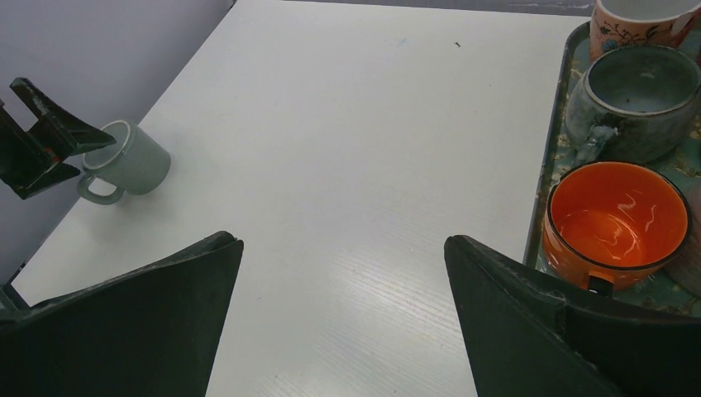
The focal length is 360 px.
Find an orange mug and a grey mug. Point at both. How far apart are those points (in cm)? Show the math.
Orange mug: at (617, 225), depth ≈ 32.5 cm
Grey mug: at (130, 165), depth ≈ 53.4 cm
Difference across the image ≈ 58.1 cm
Depth difference = 53.4 − 32.5 = 20.9 cm
Distance = √(difference across the image² + depth difference²) = √(58.1² + 20.9²) = 61.7 cm
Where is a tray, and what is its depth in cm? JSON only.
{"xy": [655, 294], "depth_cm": 29.7}
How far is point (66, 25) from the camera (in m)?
0.60
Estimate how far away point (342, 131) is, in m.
0.51
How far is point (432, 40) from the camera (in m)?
0.53
